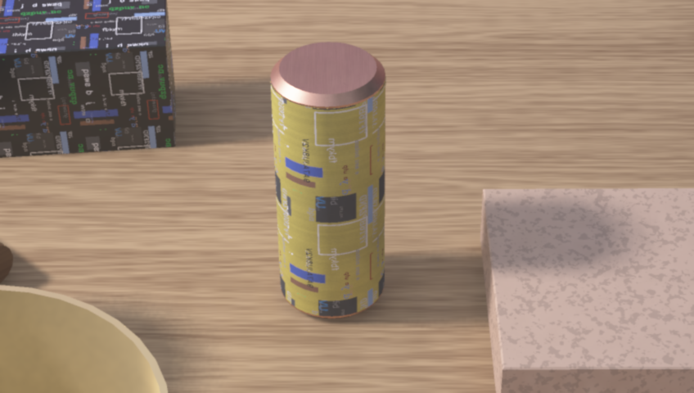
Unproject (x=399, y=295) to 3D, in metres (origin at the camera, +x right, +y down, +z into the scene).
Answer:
(0.027, 0.051, 0.768)

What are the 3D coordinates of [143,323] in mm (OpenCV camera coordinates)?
(-102, 64, 753)

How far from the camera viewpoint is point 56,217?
0.82 metres

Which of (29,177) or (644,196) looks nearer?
(644,196)

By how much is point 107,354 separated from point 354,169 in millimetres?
148

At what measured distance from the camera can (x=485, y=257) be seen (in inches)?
30.20

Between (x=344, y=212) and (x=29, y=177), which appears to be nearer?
(x=344, y=212)

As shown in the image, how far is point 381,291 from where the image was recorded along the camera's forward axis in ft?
2.50

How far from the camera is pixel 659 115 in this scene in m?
0.90

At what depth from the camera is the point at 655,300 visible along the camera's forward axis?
0.71 metres

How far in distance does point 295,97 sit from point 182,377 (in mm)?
150

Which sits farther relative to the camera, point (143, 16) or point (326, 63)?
point (143, 16)

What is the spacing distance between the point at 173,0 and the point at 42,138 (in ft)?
0.62

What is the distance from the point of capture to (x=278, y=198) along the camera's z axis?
72.5 centimetres

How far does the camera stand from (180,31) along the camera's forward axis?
0.98 meters

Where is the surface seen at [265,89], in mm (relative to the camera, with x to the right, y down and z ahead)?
(-50, -65, 923)

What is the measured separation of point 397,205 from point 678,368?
207 mm

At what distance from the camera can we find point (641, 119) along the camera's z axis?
89.3 centimetres

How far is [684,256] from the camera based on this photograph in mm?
737

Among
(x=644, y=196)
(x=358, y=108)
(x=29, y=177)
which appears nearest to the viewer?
(x=358, y=108)

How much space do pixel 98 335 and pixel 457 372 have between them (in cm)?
18.7

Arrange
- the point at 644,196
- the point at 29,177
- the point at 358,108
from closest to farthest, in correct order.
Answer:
the point at 358,108 → the point at 644,196 → the point at 29,177

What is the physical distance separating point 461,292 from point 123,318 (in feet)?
0.56
